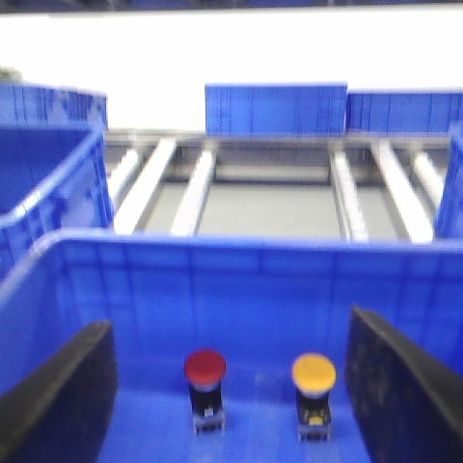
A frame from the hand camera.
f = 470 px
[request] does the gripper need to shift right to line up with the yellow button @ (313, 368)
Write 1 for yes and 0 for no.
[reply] 1
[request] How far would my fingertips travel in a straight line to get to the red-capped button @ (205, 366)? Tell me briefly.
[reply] Something like 13.0 inches.
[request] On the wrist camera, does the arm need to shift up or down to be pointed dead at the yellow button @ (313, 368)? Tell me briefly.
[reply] Down, in its own frame.
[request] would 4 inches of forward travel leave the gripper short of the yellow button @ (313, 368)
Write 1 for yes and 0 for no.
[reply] 1
